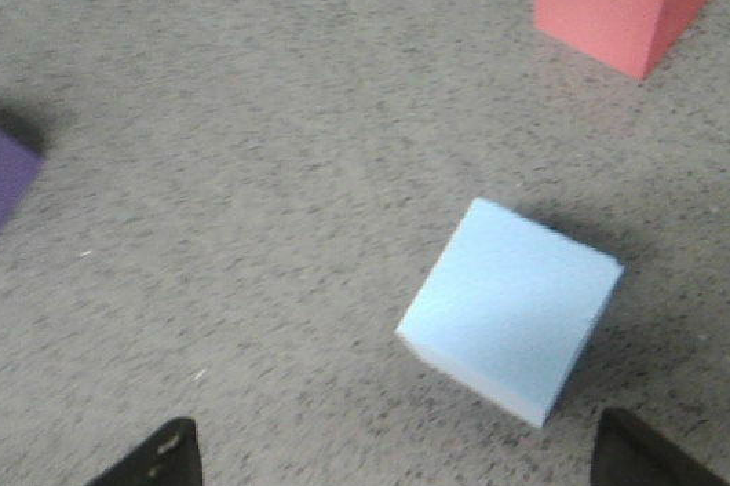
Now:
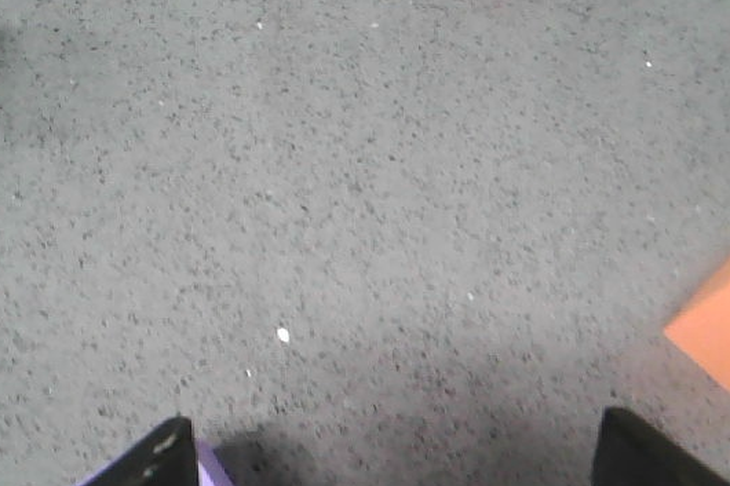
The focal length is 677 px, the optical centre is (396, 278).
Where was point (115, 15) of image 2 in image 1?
[222, 289]
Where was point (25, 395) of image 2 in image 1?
out of view
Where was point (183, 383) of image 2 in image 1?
out of view
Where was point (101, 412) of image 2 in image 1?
out of view
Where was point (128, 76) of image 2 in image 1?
[251, 358]
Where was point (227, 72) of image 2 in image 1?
[346, 327]
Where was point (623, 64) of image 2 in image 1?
out of view
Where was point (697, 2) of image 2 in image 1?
out of view
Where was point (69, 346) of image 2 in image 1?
out of view
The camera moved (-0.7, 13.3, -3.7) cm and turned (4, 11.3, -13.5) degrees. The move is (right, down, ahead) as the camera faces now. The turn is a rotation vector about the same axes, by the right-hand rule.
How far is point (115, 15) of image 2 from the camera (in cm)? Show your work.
In image 1: (222, 289)
Lens distortion: small
Corrected for the turn = (222, 289) rotated by (-4, -11.3, 13.5) degrees = (68, 278)
Disparity in y = 278 - 15 = 263 px
Pixels from centre = 278 - 278 = 0 px
Depth = (focal length · move down - pixels from centre · move ahead) / disparity = (677 · 13.3 - 0 · (-3.7)) / 263 = (9004.1 - 0) / 263 = 9004.1 / 263 = 34.2 cm
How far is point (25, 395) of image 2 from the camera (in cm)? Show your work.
In image 1: out of view, so can't triangulate
Depth by eye ≈ 27.4 cm
